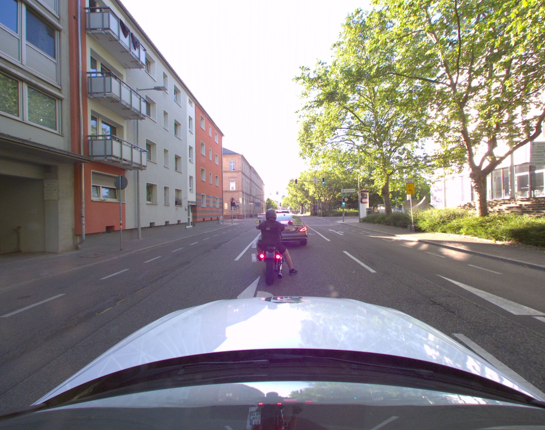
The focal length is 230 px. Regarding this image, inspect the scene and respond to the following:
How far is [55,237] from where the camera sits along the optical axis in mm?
9225

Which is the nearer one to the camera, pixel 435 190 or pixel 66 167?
pixel 66 167

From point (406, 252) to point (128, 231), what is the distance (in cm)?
1384

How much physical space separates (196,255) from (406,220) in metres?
14.4

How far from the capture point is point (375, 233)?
50.0 feet

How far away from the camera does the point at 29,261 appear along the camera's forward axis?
789 centimetres

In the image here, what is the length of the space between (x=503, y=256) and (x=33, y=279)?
1340 centimetres

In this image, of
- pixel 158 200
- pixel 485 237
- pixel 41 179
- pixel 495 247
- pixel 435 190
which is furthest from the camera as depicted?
pixel 435 190

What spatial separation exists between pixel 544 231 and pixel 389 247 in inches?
195

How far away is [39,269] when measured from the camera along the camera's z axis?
6.99 m

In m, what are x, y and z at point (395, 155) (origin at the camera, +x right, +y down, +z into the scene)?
(9.77, -4.66, 17.61)

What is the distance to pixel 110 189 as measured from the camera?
1243 cm

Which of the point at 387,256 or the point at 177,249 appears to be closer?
the point at 387,256

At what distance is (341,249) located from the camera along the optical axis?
8759 mm

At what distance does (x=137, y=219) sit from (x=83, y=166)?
4.31 meters

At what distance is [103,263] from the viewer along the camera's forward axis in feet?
25.7

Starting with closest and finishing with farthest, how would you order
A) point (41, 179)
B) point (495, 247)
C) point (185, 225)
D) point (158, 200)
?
1. point (495, 247)
2. point (41, 179)
3. point (158, 200)
4. point (185, 225)

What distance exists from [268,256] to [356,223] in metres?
21.5

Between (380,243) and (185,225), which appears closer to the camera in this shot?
(380,243)

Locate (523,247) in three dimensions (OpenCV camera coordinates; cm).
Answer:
(903, 114, 793)

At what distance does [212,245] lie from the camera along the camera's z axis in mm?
11103

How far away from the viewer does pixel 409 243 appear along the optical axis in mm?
10135

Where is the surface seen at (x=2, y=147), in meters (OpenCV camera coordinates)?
(-8.17, -2.03, 7.19)
